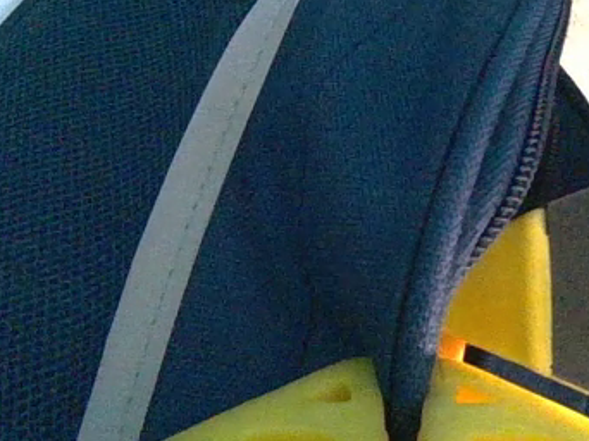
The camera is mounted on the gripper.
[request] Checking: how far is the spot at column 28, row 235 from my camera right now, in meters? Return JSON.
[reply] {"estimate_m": 0.157}
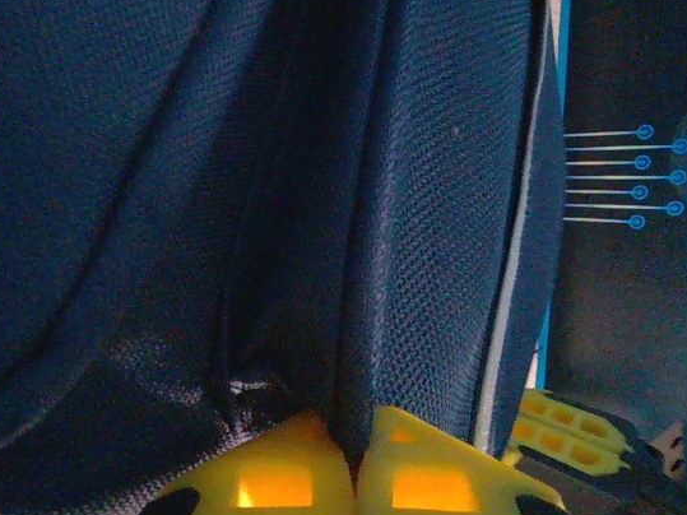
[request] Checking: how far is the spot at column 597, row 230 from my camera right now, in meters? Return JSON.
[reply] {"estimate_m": 0.650}
